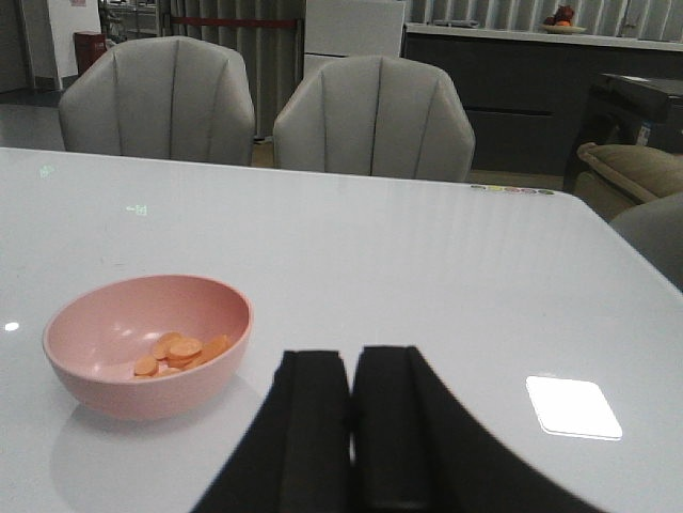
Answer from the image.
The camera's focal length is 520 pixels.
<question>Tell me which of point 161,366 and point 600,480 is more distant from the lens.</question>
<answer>point 161,366</answer>
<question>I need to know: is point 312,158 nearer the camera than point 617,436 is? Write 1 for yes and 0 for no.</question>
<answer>0</answer>
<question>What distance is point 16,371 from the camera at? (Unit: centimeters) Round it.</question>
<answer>39</answer>
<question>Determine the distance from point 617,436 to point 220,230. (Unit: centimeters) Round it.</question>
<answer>47</answer>
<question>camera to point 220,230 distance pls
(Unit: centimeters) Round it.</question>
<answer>65</answer>
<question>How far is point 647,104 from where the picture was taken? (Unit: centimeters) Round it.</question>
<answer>163</answer>
